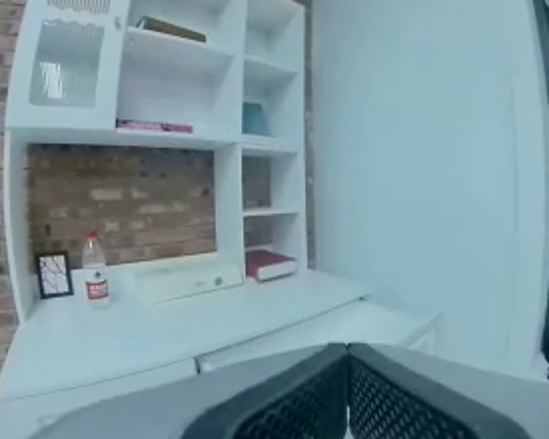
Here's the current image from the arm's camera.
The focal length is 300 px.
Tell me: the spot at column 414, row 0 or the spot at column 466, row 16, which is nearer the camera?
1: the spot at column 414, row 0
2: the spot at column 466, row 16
2
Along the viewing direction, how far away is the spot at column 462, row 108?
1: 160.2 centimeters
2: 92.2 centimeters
2
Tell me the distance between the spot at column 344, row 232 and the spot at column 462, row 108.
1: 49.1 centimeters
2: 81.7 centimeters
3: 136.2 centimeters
2
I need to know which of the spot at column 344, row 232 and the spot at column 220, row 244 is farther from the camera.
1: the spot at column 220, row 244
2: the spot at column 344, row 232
2
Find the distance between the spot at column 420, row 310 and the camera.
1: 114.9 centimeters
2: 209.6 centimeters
1
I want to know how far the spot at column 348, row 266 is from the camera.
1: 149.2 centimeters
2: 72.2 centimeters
1
